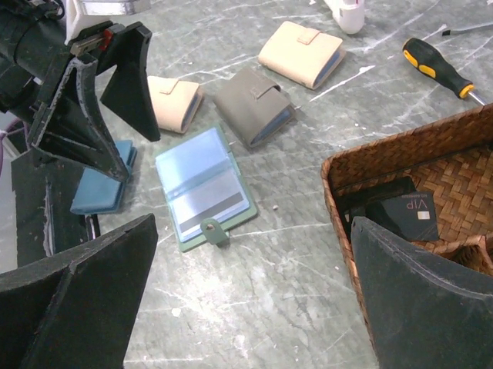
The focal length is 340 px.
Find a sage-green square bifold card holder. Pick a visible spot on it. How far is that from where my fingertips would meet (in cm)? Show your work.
Where the fingertips would meet: at (251, 225), depth ≈ 14.9 cm
Sage-green square bifold card holder: at (209, 200), depth ≈ 41.1 cm
Forward = object depth - fingertip depth = 41.1 - 14.9 = 26.2 cm
Right of the fingertips ≈ -6.2 cm
Down from the fingertips ≈ 0.3 cm
Distance = sqrt(forward^2 + right^2 + down^2) = sqrt(26.2^2 + (-6.2)^2 + 0.3^2) = 26.9 cm
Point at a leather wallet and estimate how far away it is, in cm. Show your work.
Position in the image: (303, 53)
Edge pixels: (290, 79), (314, 29)
Size in pixels = sqrt((314 - 290)^2 + (79 - 29)^2) = 55 px
Physical size ≈ 8.1 cm
Depth = focal length * physical size / size in pixels = 340 * 8.1 / 55 = 50.1 cm
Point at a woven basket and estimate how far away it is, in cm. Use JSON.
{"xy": [486, 157], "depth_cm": 35.3}
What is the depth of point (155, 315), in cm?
37.3
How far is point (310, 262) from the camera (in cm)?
35.5
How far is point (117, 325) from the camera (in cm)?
11.1
